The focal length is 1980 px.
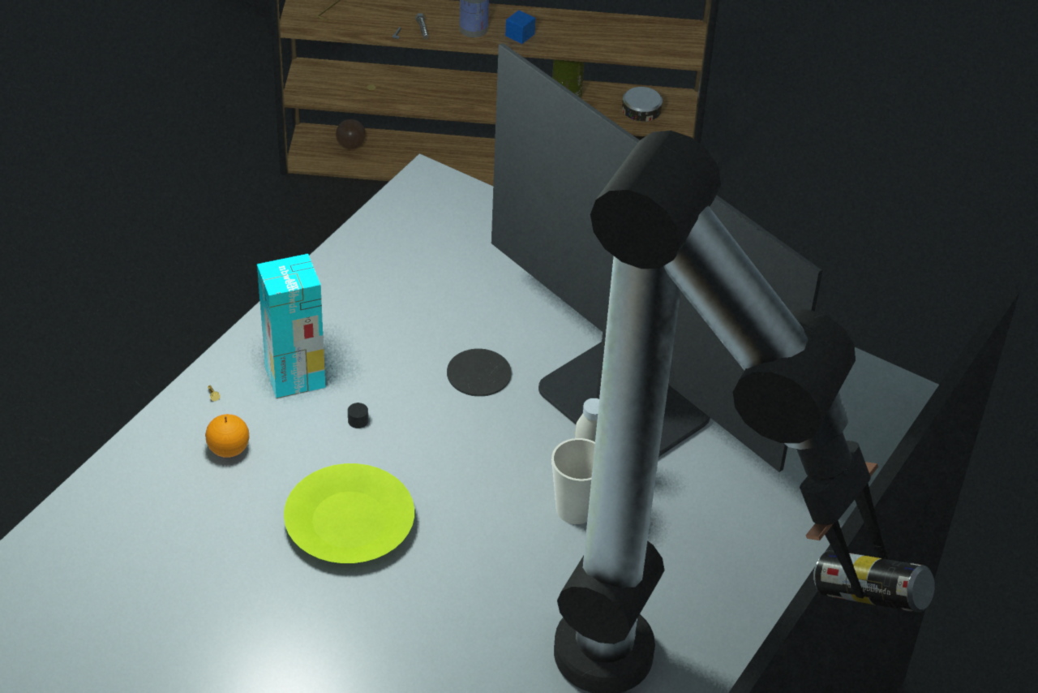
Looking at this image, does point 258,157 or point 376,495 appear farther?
point 258,157

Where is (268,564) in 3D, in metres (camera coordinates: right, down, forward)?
(-0.340, 0.295, 2.688)

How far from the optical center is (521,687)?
2561 millimetres

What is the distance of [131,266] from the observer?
4.135 m

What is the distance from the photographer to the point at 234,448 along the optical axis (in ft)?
9.155

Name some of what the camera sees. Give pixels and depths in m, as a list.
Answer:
- cap [358,415]: 2.857 m
- can [877,582]: 2.232 m

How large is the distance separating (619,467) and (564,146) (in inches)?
23.98

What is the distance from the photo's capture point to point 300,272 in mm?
2793

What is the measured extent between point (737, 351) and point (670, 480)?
2.469 feet

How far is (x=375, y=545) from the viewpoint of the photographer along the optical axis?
8.879 feet

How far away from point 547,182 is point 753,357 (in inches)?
30.86

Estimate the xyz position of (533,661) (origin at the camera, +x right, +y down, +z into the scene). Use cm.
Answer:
(1.9, 41.1, 259.1)

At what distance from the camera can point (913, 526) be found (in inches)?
111.92

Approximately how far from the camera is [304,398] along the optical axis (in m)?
2.908

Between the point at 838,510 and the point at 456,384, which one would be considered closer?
the point at 838,510

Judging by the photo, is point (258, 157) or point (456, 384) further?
point (258, 157)

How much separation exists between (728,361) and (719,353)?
17 mm

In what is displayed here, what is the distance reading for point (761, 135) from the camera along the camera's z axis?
4.523 m
